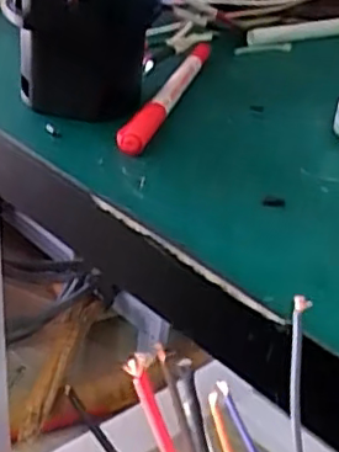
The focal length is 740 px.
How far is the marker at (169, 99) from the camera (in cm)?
39.6
